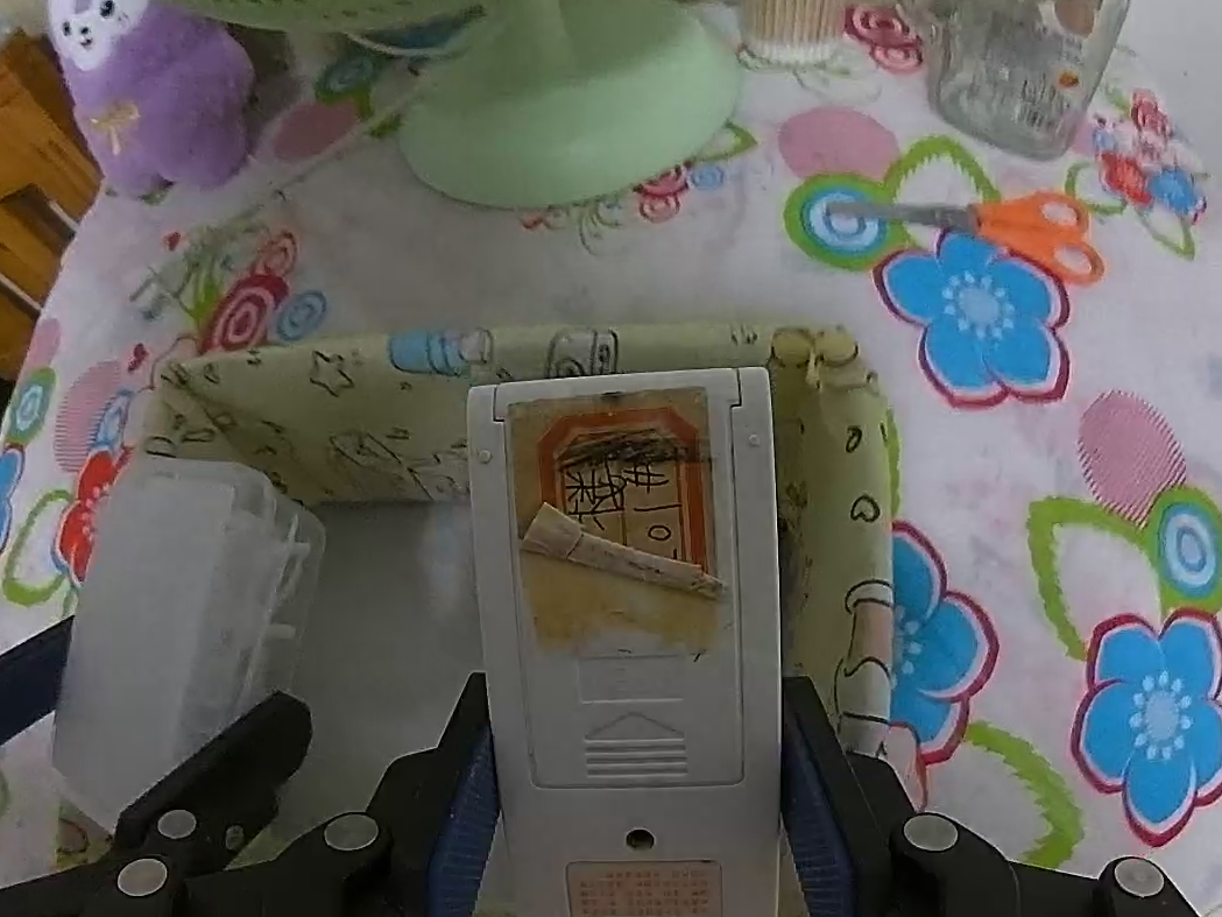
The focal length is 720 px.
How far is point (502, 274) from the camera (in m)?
0.29
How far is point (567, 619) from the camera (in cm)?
10.0
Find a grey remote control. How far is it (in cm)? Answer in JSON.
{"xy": [629, 650], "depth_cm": 9.9}
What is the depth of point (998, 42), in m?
0.23
